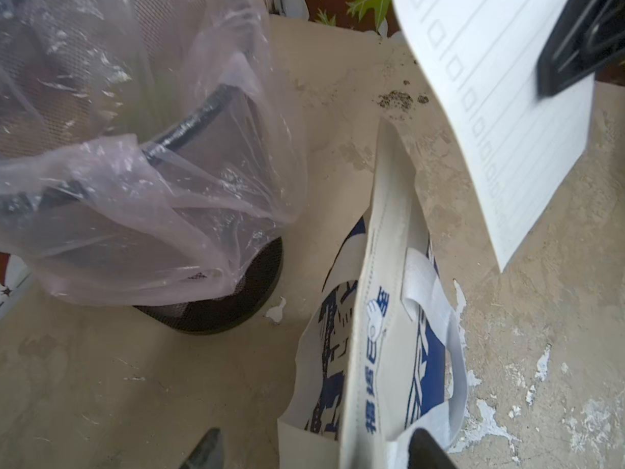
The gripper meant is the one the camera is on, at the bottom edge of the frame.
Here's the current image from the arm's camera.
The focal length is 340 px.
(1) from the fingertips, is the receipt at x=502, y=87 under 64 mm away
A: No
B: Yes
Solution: A
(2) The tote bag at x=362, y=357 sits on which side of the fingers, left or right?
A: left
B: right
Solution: B
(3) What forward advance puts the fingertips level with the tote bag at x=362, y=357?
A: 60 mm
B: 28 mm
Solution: B
